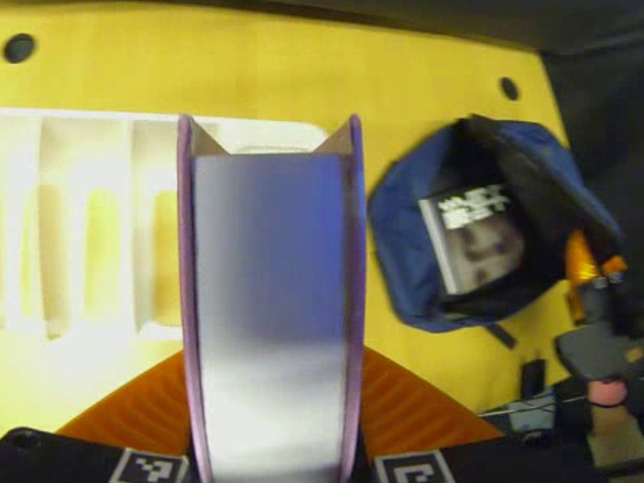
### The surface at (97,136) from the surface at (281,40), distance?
0.372 metres

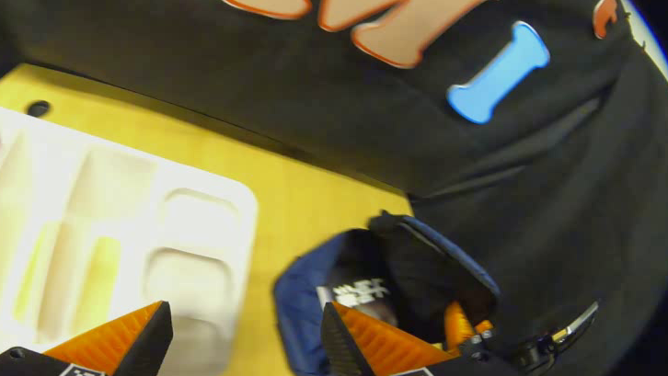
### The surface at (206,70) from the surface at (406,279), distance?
0.531 metres

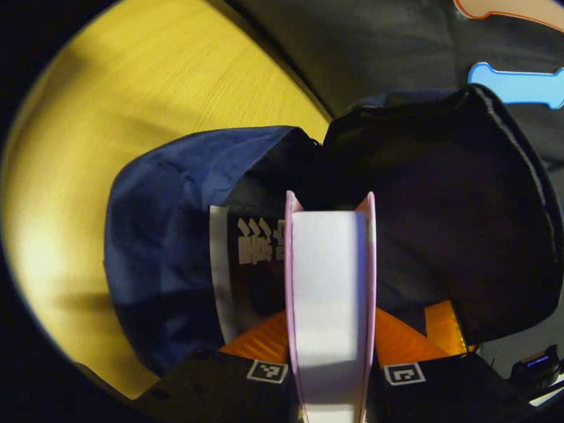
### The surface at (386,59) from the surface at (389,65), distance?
0.018 metres

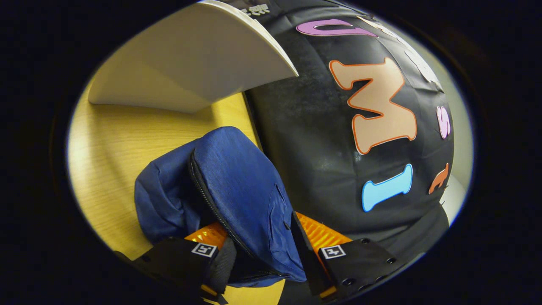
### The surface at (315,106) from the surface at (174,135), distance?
0.403 metres

